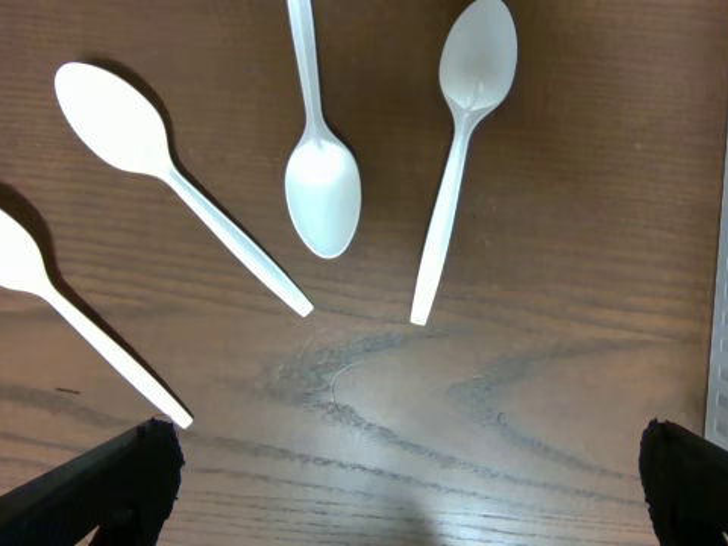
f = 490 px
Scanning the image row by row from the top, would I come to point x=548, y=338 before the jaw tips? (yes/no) Yes
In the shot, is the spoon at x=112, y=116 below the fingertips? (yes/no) No
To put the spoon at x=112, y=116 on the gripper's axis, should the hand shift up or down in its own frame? Up
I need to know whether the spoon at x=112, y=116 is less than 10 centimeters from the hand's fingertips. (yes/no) No
